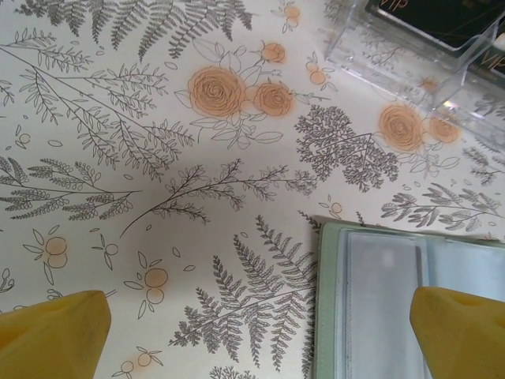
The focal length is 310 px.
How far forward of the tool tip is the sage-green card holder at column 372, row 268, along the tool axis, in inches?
3.4 inches
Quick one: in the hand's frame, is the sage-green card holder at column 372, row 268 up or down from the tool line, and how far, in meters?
0.060 meters down
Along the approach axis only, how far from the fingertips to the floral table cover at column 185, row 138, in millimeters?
127 millimeters
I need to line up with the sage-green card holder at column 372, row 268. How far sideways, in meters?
0.074 meters right
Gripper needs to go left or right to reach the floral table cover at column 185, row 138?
left
